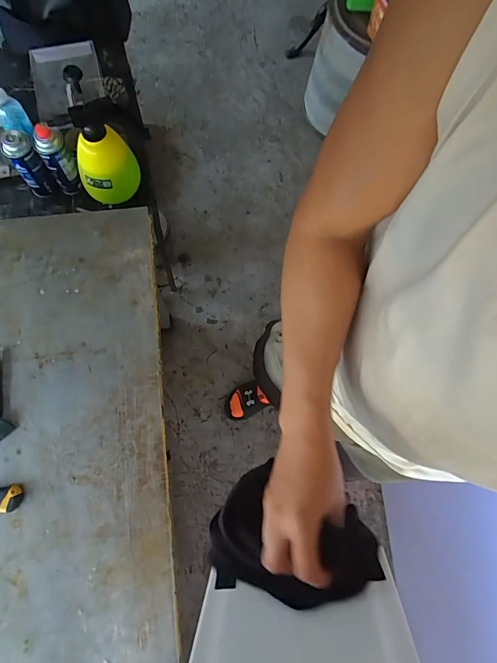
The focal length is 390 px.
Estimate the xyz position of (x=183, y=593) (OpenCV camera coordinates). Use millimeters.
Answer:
(-221, 867, 1287)

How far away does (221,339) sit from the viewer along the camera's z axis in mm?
1490

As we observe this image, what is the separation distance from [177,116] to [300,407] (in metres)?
1.672

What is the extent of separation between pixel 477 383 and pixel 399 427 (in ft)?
0.455

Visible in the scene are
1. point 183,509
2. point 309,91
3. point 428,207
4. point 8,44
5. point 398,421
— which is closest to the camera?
point 428,207

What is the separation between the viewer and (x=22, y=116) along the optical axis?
0.798 metres

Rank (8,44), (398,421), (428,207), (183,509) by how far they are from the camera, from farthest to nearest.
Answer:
(183,509), (8,44), (398,421), (428,207)

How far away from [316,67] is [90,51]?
939mm

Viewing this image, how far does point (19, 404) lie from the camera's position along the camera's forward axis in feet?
2.162

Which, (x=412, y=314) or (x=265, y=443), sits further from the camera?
(x=265, y=443)

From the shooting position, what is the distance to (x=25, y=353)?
68.4 cm

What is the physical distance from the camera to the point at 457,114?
21.4cm

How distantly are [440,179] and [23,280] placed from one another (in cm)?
72.5

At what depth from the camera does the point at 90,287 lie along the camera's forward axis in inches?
28.37

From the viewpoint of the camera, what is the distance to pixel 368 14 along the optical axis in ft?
4.160

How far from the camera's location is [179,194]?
1.560 m

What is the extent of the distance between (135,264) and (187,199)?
3.079ft

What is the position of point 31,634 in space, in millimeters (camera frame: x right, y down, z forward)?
(-347, 481, 596)

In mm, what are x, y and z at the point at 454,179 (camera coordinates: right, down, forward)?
(119, -89, 235)

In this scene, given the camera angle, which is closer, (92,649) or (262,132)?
(92,649)

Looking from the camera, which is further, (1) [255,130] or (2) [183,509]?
(1) [255,130]

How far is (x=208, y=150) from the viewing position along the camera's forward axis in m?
1.664

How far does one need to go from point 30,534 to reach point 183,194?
4.310ft
